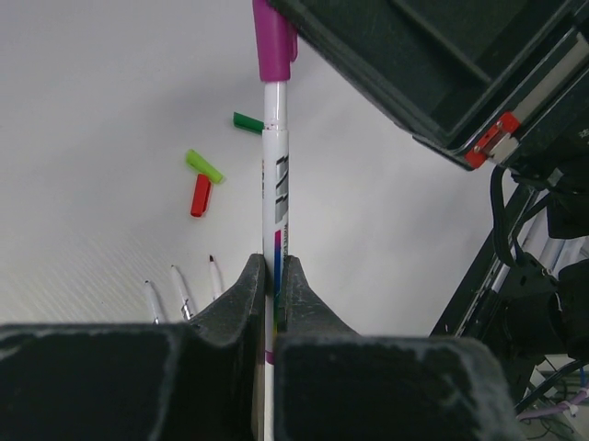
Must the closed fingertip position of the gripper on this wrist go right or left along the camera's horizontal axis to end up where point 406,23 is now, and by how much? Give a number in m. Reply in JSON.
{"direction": "right", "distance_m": 0.034}

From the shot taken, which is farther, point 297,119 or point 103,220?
point 297,119

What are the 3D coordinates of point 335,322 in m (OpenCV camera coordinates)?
(0.010, 0.023, 0.082)

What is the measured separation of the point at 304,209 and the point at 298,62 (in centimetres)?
20.9

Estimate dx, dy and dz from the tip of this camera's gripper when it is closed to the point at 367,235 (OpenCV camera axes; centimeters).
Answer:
(8.0, -0.5, 24.8)

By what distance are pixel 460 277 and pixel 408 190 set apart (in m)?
0.12

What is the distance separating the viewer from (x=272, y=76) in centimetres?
12.3

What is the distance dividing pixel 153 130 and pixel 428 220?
325mm

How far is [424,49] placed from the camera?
0.12 metres

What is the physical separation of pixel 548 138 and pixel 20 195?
1.177ft

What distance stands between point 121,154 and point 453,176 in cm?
40.1

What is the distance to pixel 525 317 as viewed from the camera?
14.74 inches

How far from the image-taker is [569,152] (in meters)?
0.14

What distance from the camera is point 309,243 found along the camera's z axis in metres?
0.37

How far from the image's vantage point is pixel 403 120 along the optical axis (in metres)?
0.13

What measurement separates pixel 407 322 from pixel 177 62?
14.82 inches

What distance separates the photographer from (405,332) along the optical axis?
0.37 meters

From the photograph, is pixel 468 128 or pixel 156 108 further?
pixel 156 108

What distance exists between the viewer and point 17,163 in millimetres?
304

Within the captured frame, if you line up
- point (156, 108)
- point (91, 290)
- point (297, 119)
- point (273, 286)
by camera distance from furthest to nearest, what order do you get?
1. point (297, 119)
2. point (156, 108)
3. point (91, 290)
4. point (273, 286)

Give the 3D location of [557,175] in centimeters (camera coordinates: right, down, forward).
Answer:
(11.5, -2.1, 15.6)

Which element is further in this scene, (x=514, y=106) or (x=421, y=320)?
(x=421, y=320)

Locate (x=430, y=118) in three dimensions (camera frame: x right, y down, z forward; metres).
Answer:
(0.045, -0.035, 0.119)

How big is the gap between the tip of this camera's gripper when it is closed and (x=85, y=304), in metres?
0.22

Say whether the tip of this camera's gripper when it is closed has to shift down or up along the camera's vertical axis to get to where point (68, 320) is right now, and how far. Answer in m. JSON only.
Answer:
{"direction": "down", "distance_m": 0.056}

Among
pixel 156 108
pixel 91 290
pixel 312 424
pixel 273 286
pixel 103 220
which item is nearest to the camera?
pixel 312 424

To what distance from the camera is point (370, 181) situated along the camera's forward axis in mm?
427
